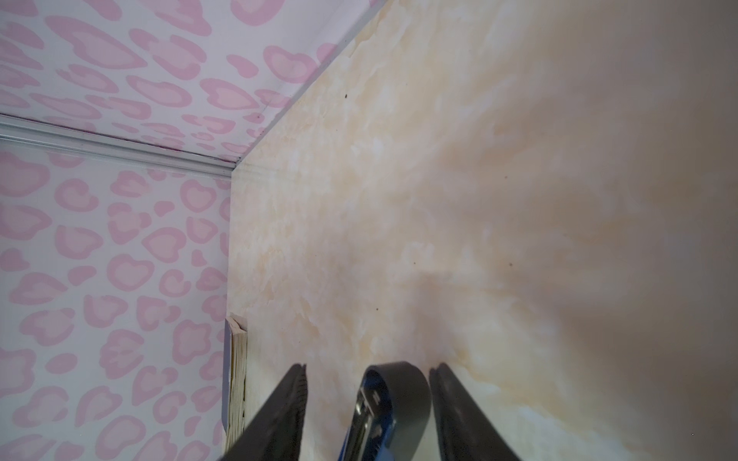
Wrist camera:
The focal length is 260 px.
What distance is the dark blue booklet at pixel (237, 379) from the camera at in m? Answer in JSON. Answer: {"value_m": 0.419}
What distance is pixel (452, 289) from the camera at in m? Answer in JSON. Answer: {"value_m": 0.137}
What distance is pixel (523, 232) from the camera at in m? Answer in JSON. Answer: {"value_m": 0.112}
What distance is pixel (172, 121) from the camera at in m? Answer in JSON. Answer: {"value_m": 0.441}
What distance is pixel (213, 31) from the camera at in m? Answer in JSON. Answer: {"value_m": 0.264}
What distance is pixel (195, 432) from the camera at in m? Answer in JSON. Answer: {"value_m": 0.582}
Give the 3D distance separating pixel (523, 232) and the dark blue booklet at pixel (237, 379). Report lengths in m. Answer in JSON. Answer: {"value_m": 0.471}
In terms of depth, which comes first from the camera: pixel (157, 146) or pixel (645, 314)? Answer in JSON. Answer: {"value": "pixel (645, 314)"}
